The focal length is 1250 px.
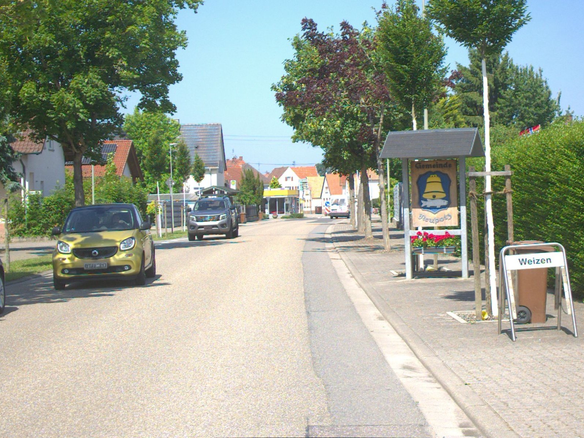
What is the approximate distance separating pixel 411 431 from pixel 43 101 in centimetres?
3175

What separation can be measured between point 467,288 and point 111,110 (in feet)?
74.9

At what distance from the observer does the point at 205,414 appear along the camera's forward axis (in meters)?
8.89

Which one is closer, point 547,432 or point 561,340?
point 547,432

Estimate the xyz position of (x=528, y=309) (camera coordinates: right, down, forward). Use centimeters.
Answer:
(270, 102, 1426)

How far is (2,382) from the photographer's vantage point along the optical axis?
1077 cm

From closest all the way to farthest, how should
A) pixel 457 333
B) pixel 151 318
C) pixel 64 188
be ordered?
pixel 457 333 < pixel 151 318 < pixel 64 188

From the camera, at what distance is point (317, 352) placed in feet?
41.4

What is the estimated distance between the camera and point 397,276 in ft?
79.2

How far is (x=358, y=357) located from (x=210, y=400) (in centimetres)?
292

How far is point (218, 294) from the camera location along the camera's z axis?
66.6ft

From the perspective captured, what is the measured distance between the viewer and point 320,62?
43531 millimetres

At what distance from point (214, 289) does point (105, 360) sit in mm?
9201

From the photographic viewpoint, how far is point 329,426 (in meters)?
8.51

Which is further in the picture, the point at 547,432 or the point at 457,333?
the point at 457,333

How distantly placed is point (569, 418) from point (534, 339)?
435cm

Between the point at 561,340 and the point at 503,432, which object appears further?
the point at 561,340

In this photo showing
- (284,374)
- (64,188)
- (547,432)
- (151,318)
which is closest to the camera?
(547,432)

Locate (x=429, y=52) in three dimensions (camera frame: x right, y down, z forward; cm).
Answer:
(272, -329, 2476)

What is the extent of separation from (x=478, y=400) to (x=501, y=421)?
0.85 metres

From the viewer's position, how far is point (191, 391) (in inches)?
396

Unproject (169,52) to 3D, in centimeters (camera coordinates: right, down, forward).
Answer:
(-417, -564, 4277)

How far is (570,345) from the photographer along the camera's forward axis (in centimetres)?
1240
